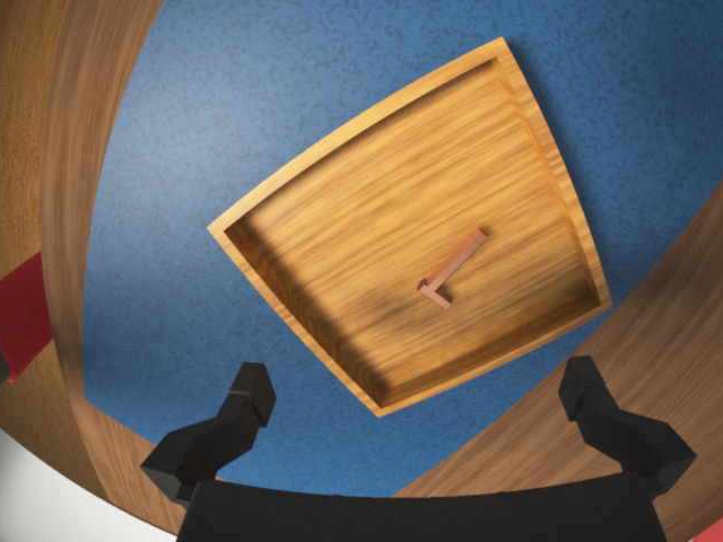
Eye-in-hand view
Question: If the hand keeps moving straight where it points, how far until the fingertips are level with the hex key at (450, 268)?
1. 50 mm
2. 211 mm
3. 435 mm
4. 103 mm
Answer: 1. 50 mm

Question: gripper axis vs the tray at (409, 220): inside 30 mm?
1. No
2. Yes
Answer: 1. No

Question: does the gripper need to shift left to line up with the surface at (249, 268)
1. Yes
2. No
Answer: 1. Yes

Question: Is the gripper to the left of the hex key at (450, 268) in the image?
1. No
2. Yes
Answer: 2. Yes

